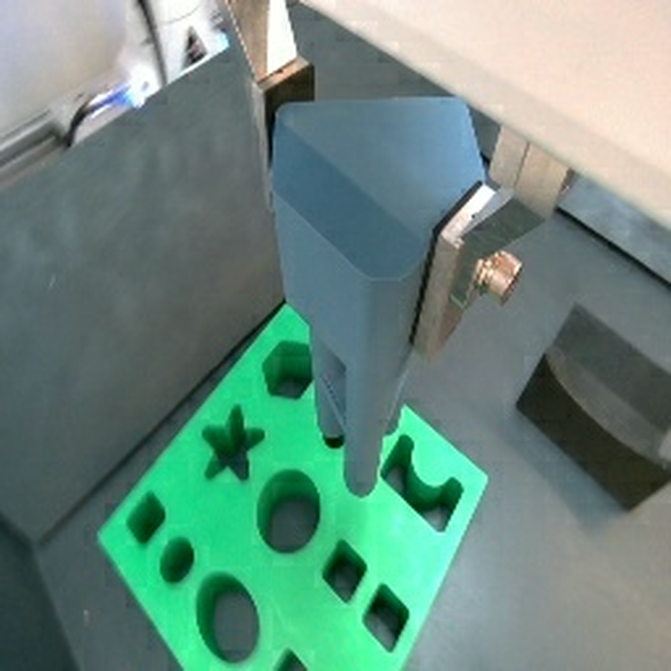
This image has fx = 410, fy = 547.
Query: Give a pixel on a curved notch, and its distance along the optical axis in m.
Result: (601, 394), 0.419 metres
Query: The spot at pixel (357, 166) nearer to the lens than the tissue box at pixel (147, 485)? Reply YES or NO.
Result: no tissue box visible
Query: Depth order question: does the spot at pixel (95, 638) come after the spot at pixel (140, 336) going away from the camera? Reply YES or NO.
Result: NO
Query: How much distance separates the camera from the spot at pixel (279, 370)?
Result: 0.433 metres
